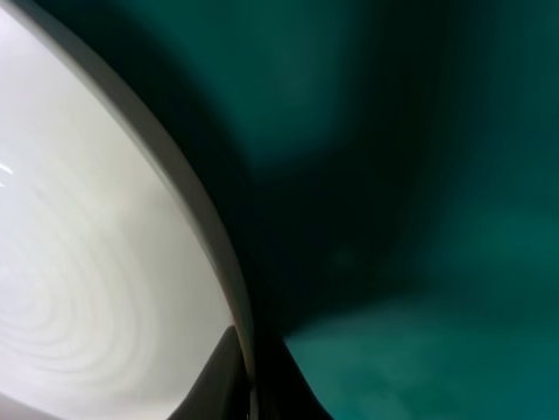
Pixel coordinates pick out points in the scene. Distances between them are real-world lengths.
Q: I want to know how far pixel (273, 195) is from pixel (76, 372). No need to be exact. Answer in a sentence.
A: In the real scene, pixel (273, 195) and pixel (76, 372) are separated by 92 mm, point to point.
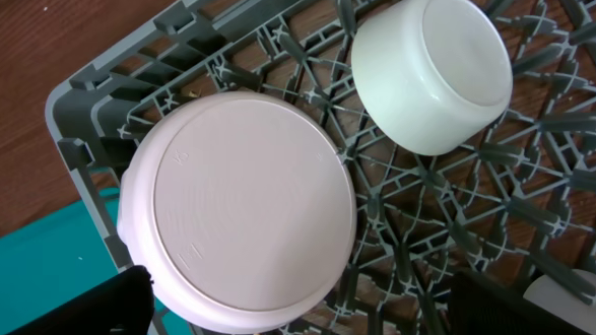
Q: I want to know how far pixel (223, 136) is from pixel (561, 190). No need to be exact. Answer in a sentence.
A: In the real scene, pixel (223, 136) and pixel (561, 190) are separated by 286 mm, point to point.
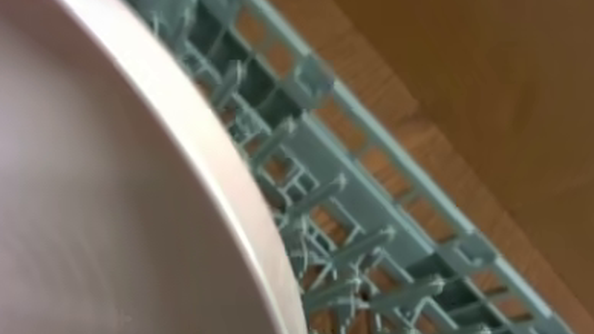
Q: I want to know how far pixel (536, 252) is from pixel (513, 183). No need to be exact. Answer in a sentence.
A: In the real scene, pixel (536, 252) and pixel (513, 183) are separated by 95 mm, point to point.
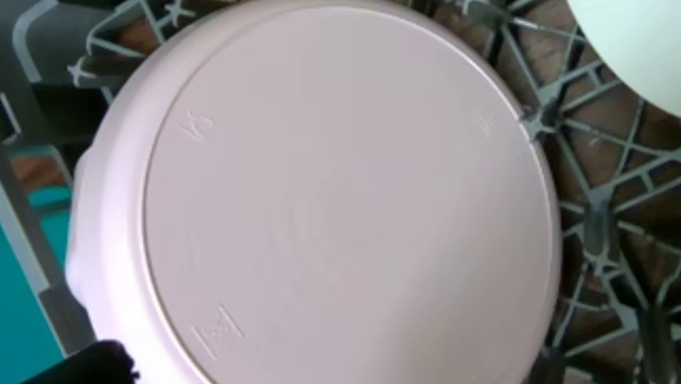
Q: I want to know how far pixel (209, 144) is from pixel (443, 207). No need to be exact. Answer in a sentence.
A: In the real scene, pixel (209, 144) and pixel (443, 207) are separated by 87 mm, point to point.
